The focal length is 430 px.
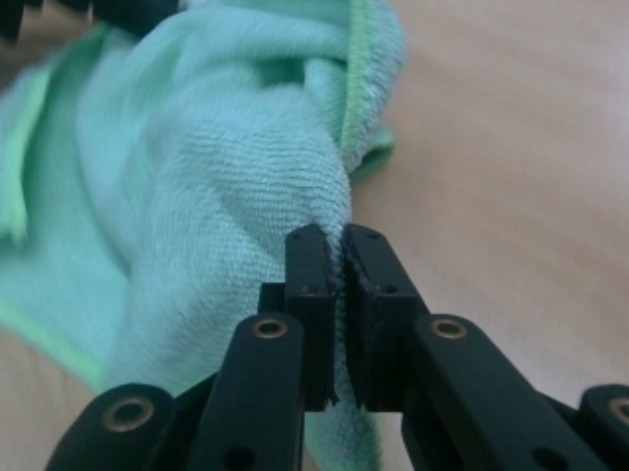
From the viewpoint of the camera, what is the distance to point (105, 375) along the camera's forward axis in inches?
4.57

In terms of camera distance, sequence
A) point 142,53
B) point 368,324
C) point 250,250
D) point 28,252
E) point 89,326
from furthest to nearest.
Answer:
1. point 142,53
2. point 28,252
3. point 89,326
4. point 250,250
5. point 368,324

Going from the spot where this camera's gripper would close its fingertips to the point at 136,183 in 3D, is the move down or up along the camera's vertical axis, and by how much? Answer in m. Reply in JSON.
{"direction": "up", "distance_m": 0.026}

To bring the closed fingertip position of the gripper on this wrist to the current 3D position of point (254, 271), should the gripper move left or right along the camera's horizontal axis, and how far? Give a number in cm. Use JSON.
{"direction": "left", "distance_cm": 1.9}

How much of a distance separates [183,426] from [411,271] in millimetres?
98

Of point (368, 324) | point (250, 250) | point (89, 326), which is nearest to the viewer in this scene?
point (368, 324)

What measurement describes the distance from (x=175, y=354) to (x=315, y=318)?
0.144 feet

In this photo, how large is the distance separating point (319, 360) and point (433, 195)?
0.096 meters

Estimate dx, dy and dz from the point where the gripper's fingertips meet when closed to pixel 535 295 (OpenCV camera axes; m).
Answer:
(0.063, 0.010, 0.020)

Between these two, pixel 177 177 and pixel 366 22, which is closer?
pixel 177 177

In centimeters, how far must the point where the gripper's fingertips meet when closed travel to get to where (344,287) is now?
2.0

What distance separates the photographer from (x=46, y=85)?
188 mm

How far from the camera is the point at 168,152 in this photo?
134 mm

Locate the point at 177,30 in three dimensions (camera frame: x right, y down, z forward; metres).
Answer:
(-0.058, -0.087, 0.178)

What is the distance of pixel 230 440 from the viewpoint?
4.9 centimetres

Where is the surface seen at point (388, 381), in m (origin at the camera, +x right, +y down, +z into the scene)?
(0.013, 0.027, 0.079)

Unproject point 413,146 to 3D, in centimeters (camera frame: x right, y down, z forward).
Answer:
(3.9, -3.5, 17.0)

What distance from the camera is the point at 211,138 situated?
0.409 ft

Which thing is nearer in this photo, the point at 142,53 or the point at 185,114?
the point at 185,114

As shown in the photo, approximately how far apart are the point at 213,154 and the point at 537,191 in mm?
112

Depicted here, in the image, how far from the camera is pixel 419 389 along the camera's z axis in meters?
0.071

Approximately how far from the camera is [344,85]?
0.506ft

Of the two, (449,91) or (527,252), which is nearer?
(527,252)

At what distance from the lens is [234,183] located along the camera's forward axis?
114 millimetres

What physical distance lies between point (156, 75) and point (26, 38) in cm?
14.3

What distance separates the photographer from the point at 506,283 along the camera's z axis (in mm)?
135

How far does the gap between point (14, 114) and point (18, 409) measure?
0.122 m
